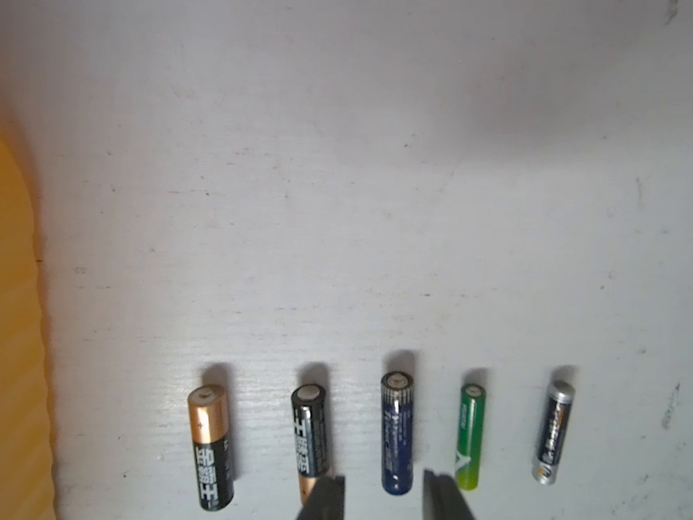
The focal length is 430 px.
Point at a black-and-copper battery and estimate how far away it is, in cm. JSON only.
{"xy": [208, 400], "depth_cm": 16.8}
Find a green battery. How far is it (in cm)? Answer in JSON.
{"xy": [470, 391], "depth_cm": 17.5}
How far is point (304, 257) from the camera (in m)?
0.16
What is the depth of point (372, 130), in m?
0.15
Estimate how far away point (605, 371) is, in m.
0.18
